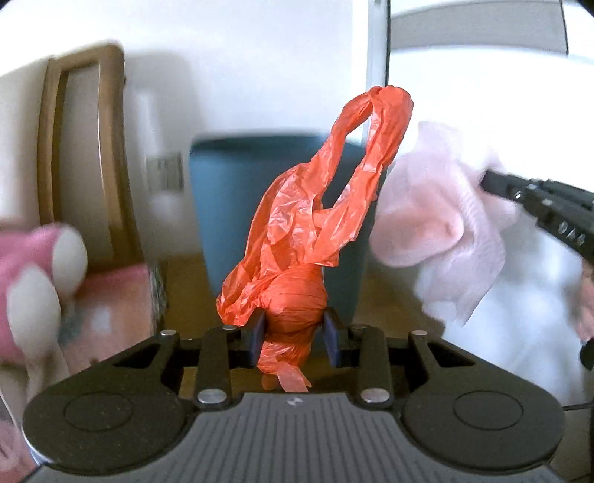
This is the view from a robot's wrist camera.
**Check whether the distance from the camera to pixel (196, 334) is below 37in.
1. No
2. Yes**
2.

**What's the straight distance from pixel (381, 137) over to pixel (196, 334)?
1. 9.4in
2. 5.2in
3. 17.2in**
3.

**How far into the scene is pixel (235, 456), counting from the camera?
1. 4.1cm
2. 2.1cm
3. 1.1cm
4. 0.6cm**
1.

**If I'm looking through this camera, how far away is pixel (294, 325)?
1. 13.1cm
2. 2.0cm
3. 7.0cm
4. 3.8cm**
1.

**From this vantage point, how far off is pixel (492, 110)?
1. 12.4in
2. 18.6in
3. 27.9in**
1.

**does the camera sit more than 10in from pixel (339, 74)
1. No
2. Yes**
2.

